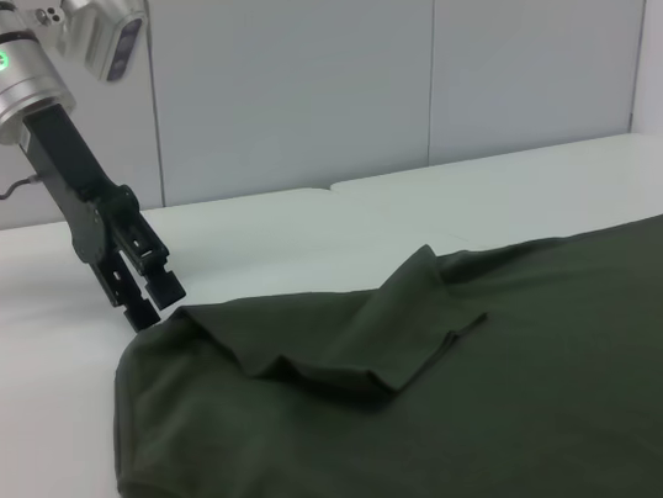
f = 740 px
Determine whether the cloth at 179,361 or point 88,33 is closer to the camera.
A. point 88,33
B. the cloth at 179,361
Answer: B
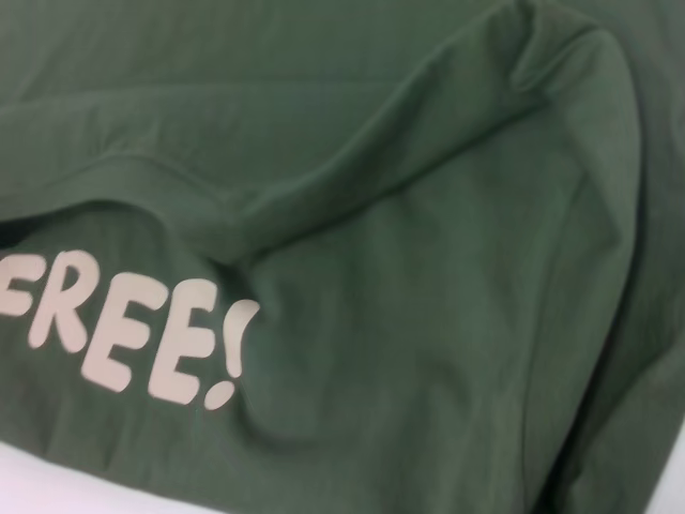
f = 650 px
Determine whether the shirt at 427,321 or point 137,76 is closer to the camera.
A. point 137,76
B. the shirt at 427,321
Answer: B
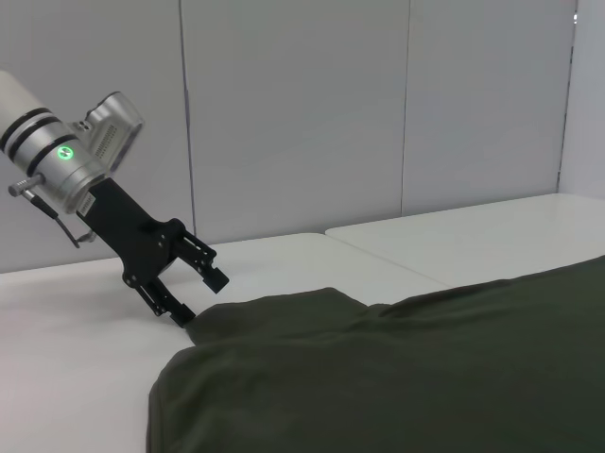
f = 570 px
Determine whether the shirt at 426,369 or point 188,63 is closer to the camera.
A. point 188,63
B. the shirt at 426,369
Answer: B
